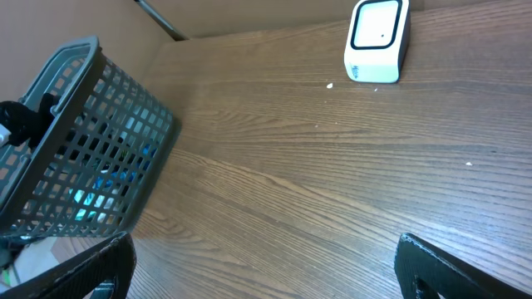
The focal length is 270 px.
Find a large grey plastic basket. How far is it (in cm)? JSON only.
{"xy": [76, 185], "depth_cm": 54.6}
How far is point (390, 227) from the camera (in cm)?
37.9
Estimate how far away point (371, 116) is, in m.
0.462
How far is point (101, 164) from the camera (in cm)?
57.7
